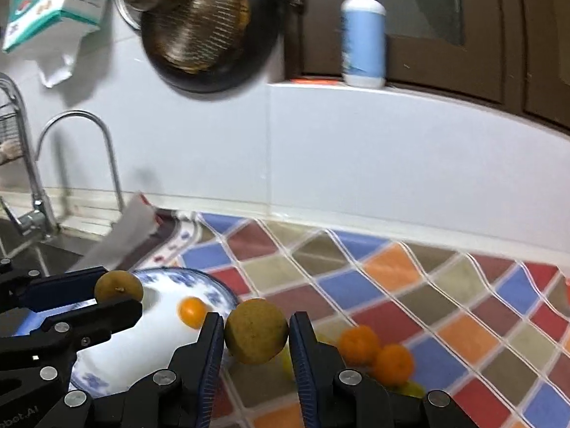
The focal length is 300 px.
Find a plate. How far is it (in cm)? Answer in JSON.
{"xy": [159, 323], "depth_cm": 33.0}
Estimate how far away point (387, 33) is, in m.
0.352
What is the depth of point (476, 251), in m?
0.370
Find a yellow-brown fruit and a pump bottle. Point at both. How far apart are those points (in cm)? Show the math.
Yellow-brown fruit: pixel (256, 337), depth ≈ 11.1 cm
Pump bottle: pixel (361, 33), depth ≈ 31.4 cm
Offset across the image ≈ 34.1 cm
Depth offset = 31.4 - 11.1 = 20.3 cm
Total distance = √(offset across the image² + depth offset²) = √(34.1² + 20.3²) = 39.7 cm
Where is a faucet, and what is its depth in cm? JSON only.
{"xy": [32, 170], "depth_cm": 50.4}
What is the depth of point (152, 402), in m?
0.065
